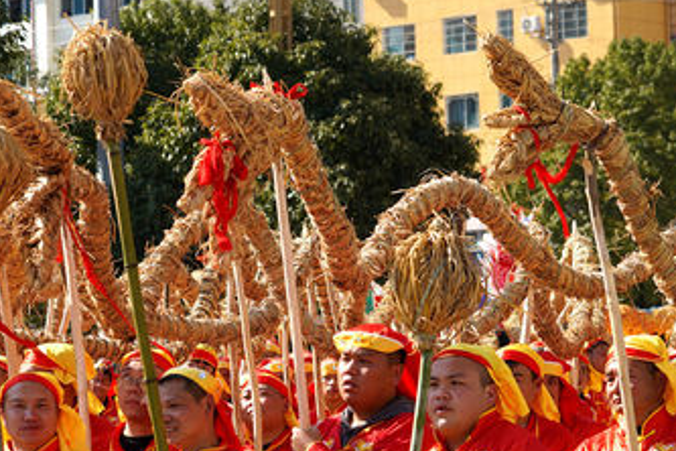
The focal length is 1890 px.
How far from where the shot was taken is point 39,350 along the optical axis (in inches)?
318

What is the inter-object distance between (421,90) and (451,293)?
68.2ft

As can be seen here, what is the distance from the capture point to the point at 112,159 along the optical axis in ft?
19.9

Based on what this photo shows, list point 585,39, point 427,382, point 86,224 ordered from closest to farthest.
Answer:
1. point 427,382
2. point 86,224
3. point 585,39

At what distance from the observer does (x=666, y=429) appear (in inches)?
307

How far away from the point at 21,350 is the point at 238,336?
46.7 inches

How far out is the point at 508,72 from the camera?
645 centimetres

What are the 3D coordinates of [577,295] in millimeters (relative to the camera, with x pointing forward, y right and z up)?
(9623, 1222, -357)

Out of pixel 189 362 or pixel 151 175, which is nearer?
pixel 189 362

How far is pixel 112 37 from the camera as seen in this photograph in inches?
245

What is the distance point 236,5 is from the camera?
26.3 m

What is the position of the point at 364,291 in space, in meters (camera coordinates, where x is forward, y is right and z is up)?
(8.45, 0.12, -0.30)

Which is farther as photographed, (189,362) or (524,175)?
(189,362)

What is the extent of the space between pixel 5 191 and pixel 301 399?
1.62 meters

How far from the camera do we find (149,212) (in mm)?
22876

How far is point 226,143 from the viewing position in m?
7.11

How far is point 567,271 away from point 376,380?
8.72 feet

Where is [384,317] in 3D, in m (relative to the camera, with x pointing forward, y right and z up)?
(9.05, 0.22, -0.44)

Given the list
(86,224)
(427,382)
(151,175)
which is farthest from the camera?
(151,175)

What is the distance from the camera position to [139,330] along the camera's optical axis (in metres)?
6.10

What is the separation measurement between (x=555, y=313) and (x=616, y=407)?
12.1ft

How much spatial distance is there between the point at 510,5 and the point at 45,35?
16470 mm
